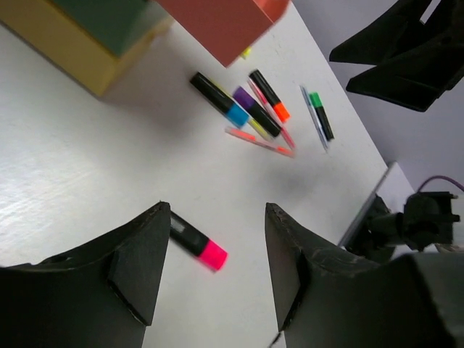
What side-to-side motion aligns the claw with the pink cap?
left: 0.011 m
how far ahead of the gripper tips is the pink cap along its axis
approximately 0.058 m
Compute the depth of the pink-and-black highlighter pen at (184, 233) in camera coordinates.
approximately 0.325 m
Does the pink-and-black highlighter pen at (184, 233) appear on the left or right relative to the tool tip?
left
